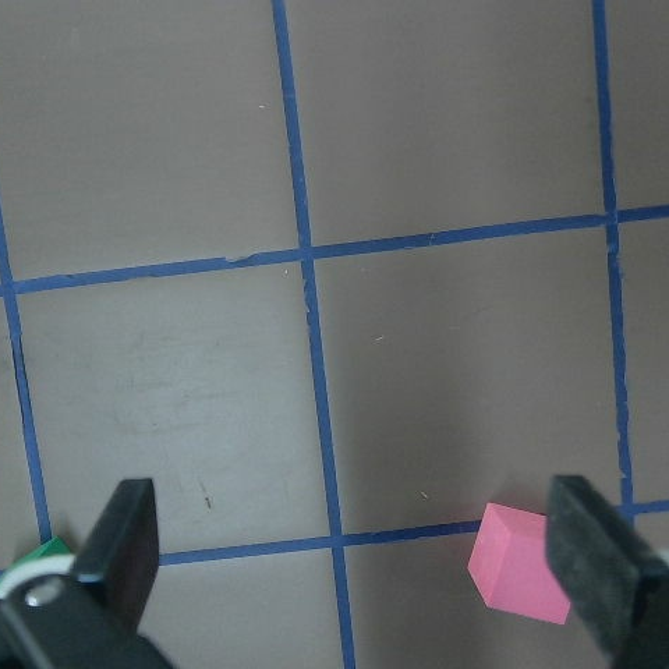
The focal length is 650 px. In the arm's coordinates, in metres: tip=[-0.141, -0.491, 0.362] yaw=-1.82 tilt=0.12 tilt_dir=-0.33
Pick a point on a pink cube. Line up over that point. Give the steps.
Pink cube: pixel (510, 572)
Where the gripper would land: (324, 342)
Offset right in the picture ≈ 0.131 m
Offset up in the picture ≈ -0.163 m
Picture right, in the arm's axes = (cos(yaw), sin(yaw)) = (cos(-1.82), sin(-1.82)) = (-0.247, -0.969)
Picture up, in the arm's axes = (-sin(yaw), cos(yaw)) = (0.969, -0.247)
Move = offset right · picture right + offset up · picture up = 0.131 · (-0.247, -0.969) + (-0.163) · (0.969, -0.247) = (-0.190, -0.087) m
Target = tip + move = (-0.141, -0.491) + (-0.190, -0.087) = (-0.331, -0.578) m
Distance to move = √((-0.190)² + (-0.087)²) = 0.209 m
Already lined up (within 0.02 m)? 0.209 ≥ 0.02, so no
